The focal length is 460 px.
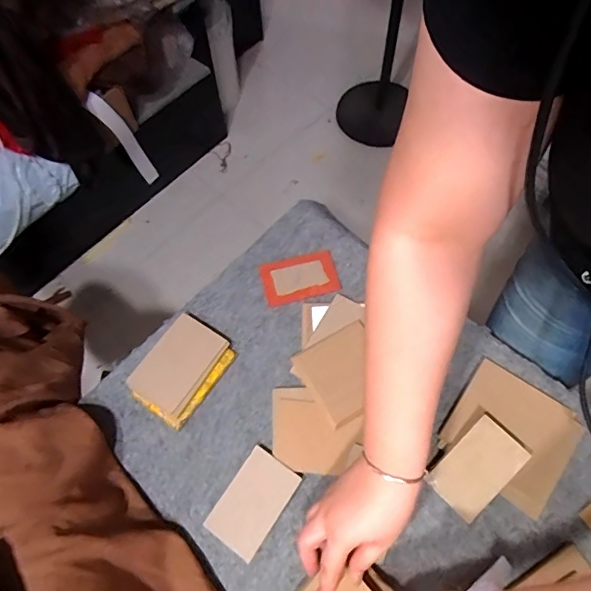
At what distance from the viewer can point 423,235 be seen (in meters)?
0.37

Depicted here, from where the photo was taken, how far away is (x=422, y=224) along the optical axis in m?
0.35

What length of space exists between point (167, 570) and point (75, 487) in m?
0.13

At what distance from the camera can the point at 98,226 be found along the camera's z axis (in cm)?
149.6

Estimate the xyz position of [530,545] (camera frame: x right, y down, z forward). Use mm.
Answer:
(271, 287, 533)

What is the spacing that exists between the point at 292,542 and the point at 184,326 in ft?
1.02

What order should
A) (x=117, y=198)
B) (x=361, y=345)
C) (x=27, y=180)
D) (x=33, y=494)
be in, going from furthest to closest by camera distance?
1. (x=117, y=198)
2. (x=27, y=180)
3. (x=361, y=345)
4. (x=33, y=494)

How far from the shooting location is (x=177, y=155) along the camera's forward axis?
1.65 m

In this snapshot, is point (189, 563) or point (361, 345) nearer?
point (189, 563)

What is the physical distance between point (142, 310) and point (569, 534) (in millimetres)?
1305

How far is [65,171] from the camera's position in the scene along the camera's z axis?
124.8 centimetres

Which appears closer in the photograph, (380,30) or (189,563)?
(189,563)

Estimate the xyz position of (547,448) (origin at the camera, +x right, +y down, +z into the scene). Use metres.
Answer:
(0.308, 0.188, 0.568)

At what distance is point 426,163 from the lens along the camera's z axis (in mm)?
320

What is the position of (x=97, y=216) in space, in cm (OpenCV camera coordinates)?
(-62.1, -24.9, 145.5)

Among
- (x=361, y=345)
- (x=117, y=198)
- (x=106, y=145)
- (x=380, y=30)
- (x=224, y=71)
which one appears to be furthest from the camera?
(x=380, y=30)

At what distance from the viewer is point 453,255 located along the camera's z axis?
38.0cm

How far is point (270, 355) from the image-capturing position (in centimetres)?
64.7

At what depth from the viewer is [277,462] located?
57.3cm

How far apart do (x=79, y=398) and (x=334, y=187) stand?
1.44 metres

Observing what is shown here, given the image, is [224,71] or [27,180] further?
[224,71]

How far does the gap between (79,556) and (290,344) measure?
34.2 cm

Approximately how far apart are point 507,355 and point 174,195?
137.6 cm
